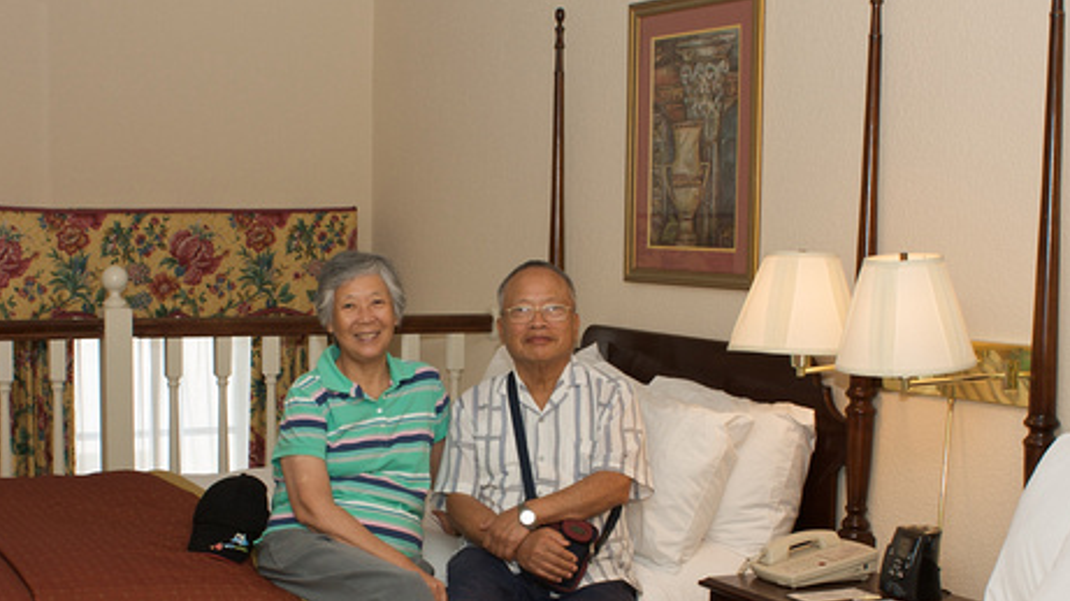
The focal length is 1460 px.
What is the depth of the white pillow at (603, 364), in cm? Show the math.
Edge pixels: (576, 351), (643, 384)
True size: about 21.4 cm
Size in the image = sqrt((643 - 576)^2 + (384 - 351)^2) = 75 px
Distance = focal length * true size / size in the image = 1460 * 21.4 / 75 = 416.6 cm
